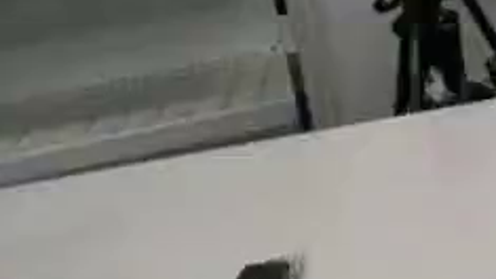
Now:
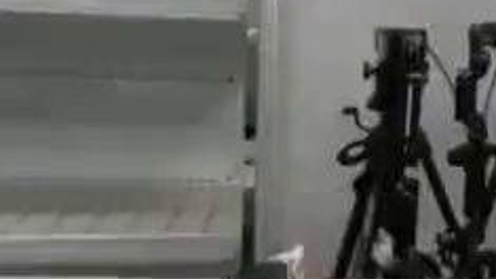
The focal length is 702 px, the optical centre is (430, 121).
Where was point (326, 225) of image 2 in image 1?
[376, 72]
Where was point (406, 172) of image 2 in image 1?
[443, 5]
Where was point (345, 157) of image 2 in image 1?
[381, 4]
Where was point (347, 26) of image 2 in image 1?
out of view
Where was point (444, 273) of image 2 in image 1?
out of view
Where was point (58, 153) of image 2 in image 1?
[107, 57]
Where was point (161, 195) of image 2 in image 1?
[213, 77]
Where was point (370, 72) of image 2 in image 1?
out of view
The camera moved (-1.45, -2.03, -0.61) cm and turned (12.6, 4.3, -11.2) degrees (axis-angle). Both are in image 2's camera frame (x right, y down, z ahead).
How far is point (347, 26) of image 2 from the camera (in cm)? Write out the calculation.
Same point in image 1: out of view, so can't triangulate
Estimated depth ≈ 164.1 cm
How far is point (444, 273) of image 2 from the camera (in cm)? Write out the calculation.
Same point in image 1: out of view, so can't triangulate
Estimated depth ≈ 124.1 cm
